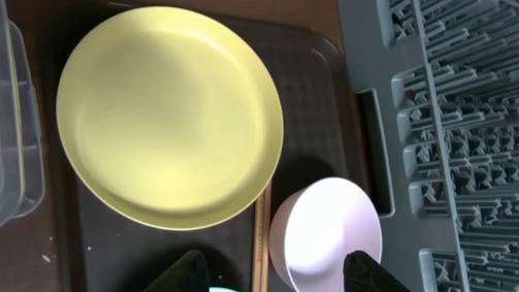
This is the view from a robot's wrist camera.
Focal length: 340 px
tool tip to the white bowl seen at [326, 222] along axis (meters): 0.213
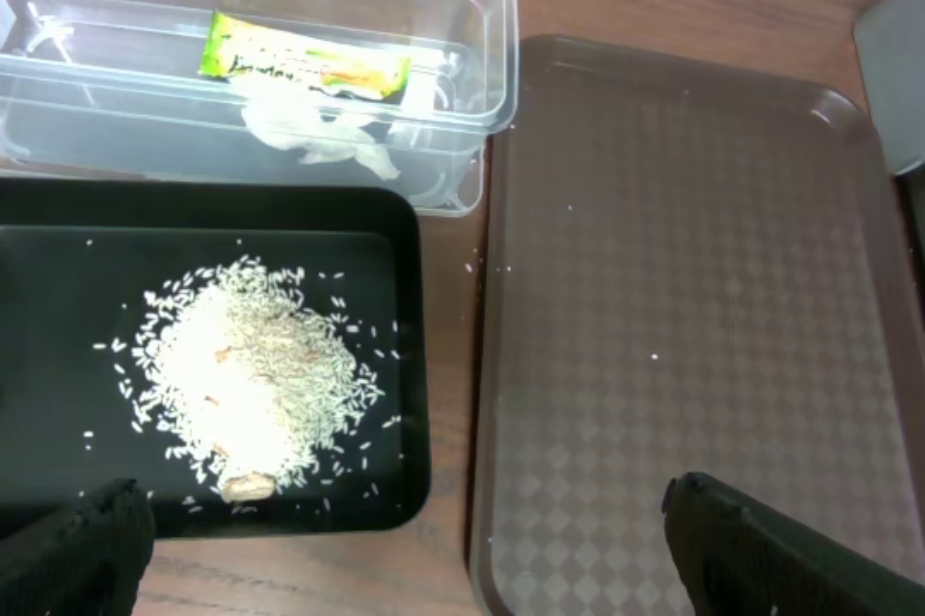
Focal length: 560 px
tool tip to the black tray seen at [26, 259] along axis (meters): 0.232
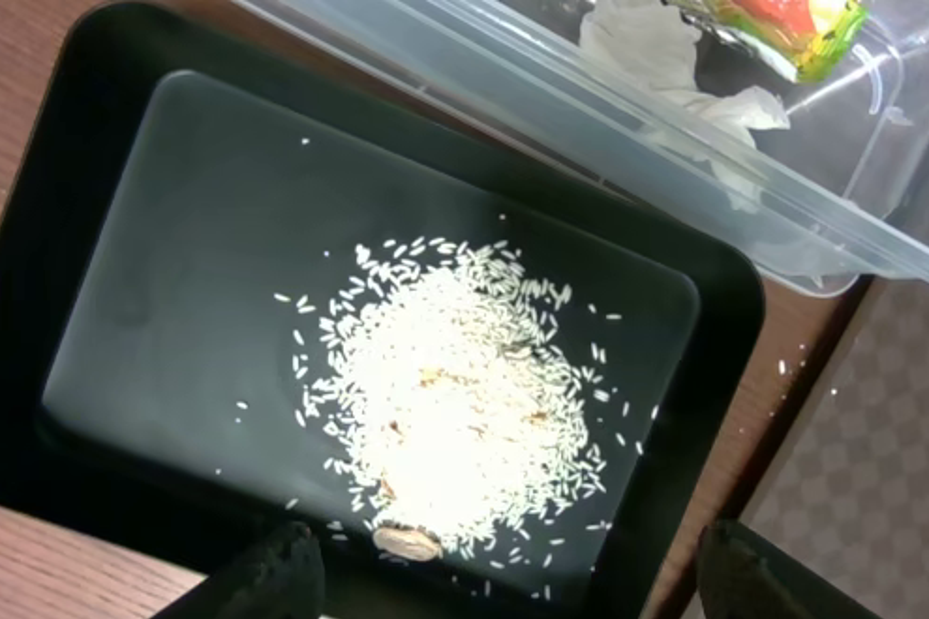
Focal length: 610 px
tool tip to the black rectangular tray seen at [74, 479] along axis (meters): 0.124
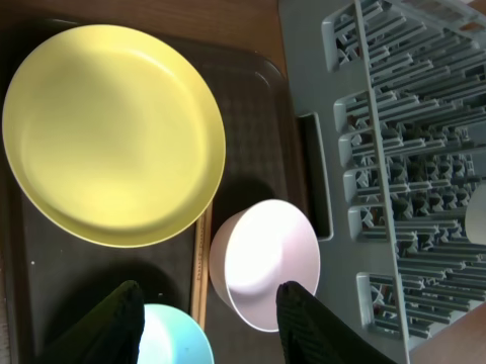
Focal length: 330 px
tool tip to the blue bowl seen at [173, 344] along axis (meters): 0.118
